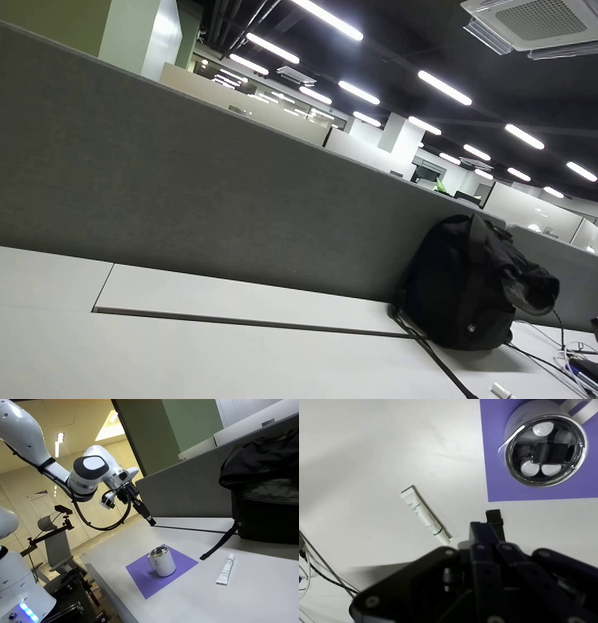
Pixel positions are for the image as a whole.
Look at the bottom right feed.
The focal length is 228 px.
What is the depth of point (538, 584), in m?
0.090
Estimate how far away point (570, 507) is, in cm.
39.1
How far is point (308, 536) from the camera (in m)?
0.596
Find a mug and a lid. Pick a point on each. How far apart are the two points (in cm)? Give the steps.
Mug: pixel (532, 409), depth ~ 26.9 cm
Lid: pixel (546, 473), depth ~ 27.7 cm
Offset across the image ~ 7.7 cm
Depth offset = 27.7 - 26.9 = 0.8 cm
Total distance = sqrt(offset across the image**2 + depth offset**2) = sqrt(7.7**2 + 0.8**2) = 7.7 cm
